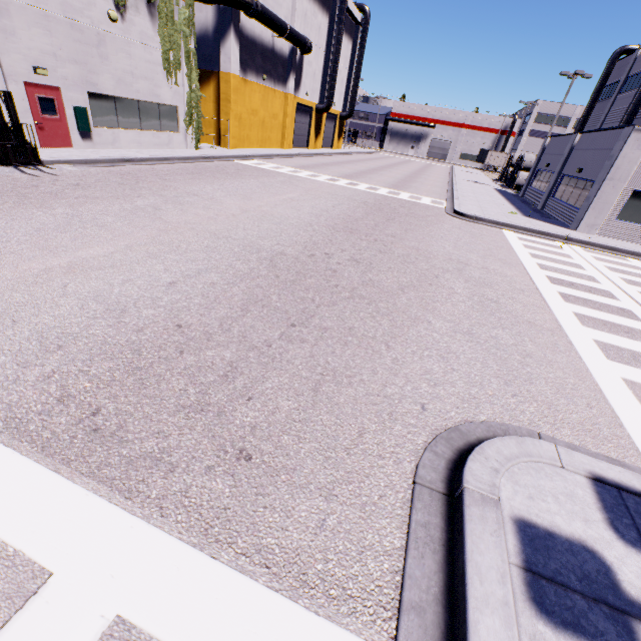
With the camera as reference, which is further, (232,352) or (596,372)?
(596,372)

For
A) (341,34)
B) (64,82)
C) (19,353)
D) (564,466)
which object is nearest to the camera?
(564,466)

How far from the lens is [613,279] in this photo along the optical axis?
36.5ft

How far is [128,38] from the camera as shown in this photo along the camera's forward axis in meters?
16.1

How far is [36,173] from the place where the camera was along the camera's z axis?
1138 cm

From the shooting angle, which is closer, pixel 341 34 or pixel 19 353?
pixel 19 353

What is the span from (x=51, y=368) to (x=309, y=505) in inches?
137

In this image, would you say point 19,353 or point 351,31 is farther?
point 351,31

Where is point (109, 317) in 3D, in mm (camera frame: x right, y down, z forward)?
(-3220, -38, 4895)

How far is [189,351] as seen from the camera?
14.9ft

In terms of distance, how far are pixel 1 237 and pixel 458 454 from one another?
9293 mm

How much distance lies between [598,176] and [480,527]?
21030 mm

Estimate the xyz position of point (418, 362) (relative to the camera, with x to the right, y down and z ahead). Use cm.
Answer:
(157, 67, 515)

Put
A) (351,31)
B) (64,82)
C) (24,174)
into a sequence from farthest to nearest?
(351,31)
(64,82)
(24,174)

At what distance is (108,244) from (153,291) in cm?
255

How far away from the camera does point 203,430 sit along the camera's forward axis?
11.4 feet

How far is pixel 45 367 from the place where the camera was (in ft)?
12.7

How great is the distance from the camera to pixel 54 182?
10.8 m

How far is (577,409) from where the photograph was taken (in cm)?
475

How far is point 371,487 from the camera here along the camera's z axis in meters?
3.20

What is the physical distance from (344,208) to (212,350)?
11.4m

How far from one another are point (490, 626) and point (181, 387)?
141 inches

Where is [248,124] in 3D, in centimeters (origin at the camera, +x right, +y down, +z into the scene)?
(-623, -1704, 2789)
